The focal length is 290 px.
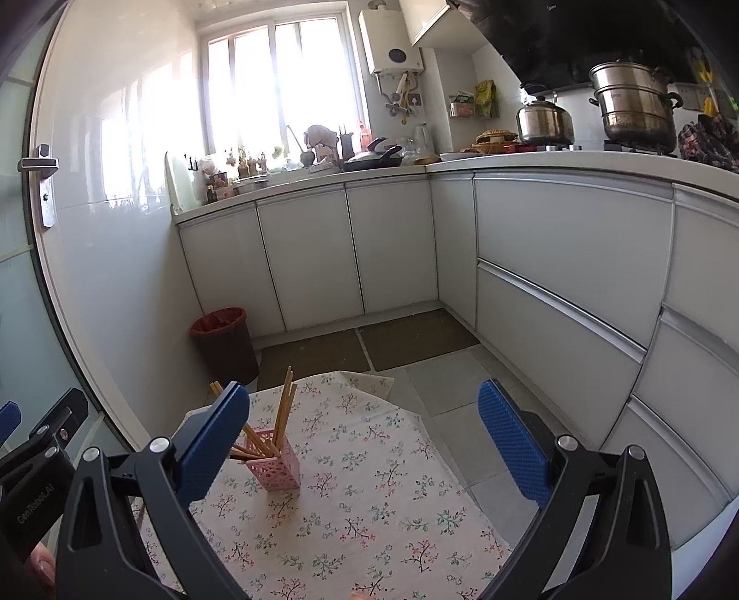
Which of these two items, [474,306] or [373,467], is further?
[474,306]

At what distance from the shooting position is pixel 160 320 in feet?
2.802

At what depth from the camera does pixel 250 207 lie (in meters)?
1.124

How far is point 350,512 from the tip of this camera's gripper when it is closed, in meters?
0.391

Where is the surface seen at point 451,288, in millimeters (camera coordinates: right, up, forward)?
(407, 81, 1302)

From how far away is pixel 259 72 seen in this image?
135.8cm

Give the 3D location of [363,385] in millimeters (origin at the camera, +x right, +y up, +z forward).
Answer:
(-3, -219, 759)

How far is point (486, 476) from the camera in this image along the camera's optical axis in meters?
0.619

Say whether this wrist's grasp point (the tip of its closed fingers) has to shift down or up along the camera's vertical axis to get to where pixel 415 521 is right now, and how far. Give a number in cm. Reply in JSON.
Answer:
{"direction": "down", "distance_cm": 30.0}

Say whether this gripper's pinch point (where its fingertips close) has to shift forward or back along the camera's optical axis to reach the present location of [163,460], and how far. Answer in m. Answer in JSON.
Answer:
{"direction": "back", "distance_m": 0.073}

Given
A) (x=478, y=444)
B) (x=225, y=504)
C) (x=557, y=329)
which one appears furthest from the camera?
(x=478, y=444)

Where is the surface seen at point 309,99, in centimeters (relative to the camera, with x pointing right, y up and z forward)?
(-36.9, 137.3, 150.5)

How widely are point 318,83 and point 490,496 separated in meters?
2.277

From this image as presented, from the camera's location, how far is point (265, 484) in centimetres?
41.5

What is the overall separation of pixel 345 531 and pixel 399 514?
90mm

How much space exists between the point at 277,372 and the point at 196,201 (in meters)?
1.013

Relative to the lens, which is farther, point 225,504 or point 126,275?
point 126,275

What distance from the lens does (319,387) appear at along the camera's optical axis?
67.6cm

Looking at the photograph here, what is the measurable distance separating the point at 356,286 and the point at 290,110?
128.6 cm

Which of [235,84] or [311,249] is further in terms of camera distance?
[235,84]

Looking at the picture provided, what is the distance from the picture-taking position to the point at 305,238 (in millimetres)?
1229

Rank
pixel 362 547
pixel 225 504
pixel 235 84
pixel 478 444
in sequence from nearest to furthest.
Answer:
pixel 362 547 < pixel 225 504 < pixel 478 444 < pixel 235 84

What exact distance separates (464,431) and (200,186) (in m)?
1.771

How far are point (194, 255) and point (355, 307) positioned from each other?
2.734 feet

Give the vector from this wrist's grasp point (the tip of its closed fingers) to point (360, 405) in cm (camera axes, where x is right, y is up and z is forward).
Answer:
(-1.2, -18.9, 48.8)

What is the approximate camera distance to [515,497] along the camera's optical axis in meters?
0.531

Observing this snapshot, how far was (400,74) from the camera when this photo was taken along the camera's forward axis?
137.0 centimetres
